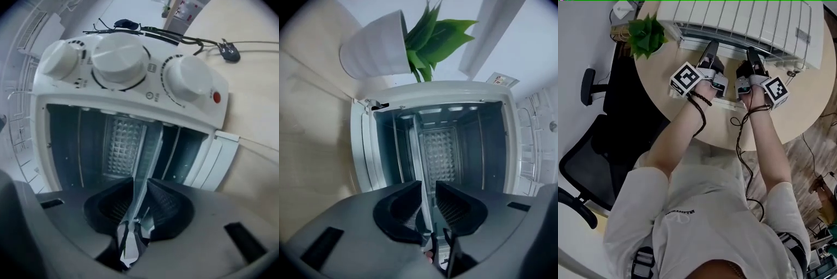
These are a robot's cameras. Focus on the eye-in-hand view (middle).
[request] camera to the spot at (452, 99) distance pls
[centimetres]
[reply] 10.6 centimetres
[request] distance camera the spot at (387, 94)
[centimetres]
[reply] 9.9 centimetres
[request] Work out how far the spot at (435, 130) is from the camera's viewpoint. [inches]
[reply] 13.3 inches
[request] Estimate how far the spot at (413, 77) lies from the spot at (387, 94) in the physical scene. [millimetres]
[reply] 1008 millimetres
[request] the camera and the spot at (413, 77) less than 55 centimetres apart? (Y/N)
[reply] N
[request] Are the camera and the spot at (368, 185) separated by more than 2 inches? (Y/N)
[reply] Y
